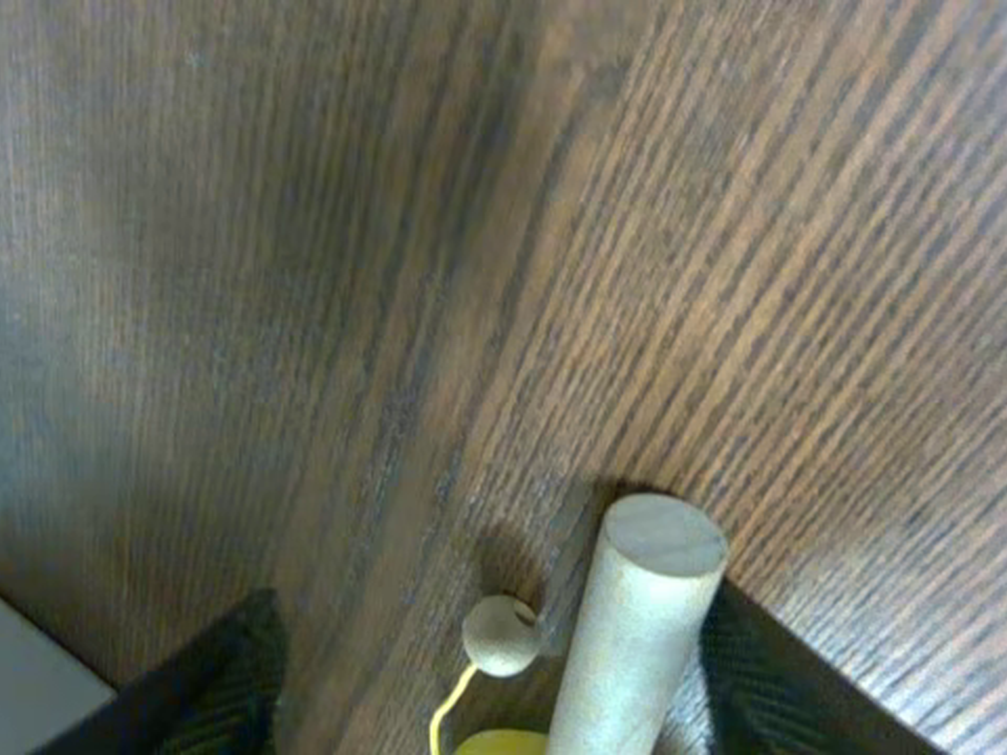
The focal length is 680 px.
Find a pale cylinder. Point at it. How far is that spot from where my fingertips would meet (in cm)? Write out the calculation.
Where the fingertips would meet: at (474, 624), depth ≈ 9.5 cm
Pale cylinder: at (657, 567), depth ≈ 8.4 cm
Ahead = object depth - fingertip depth = 8.4 - 9.5 = -1.1 cm
Right of the fingertips ≈ 2.3 cm
Down from the fingertips ≈ -1.1 cm
Distance = sqrt(ahead^2 + right^2 + down^2) = sqrt((-1.1)^2 + 2.3^2 + (-1.1)^2) = 2.8 cm
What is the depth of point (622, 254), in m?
0.085
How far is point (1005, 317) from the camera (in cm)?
7.0
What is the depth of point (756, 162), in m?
0.075
